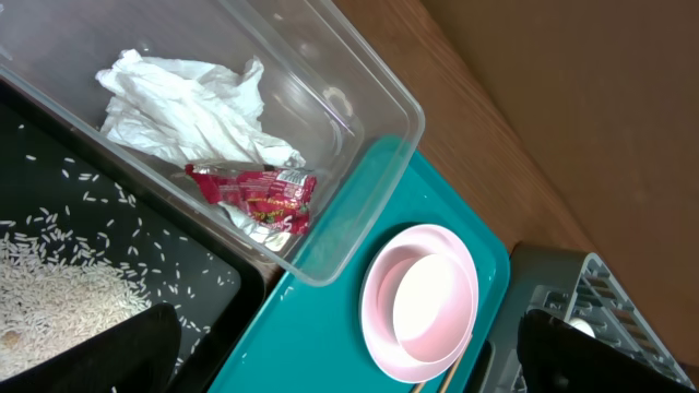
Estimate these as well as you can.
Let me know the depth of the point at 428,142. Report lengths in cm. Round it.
Approximately 47 centimetres
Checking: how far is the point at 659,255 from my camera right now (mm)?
Approximately 605 millimetres
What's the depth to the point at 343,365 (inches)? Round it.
Approximately 15 inches
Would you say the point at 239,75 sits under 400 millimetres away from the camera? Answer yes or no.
Yes
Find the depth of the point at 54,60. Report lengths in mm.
Approximately 265 millimetres
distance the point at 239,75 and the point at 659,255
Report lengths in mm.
Approximately 724 millimetres
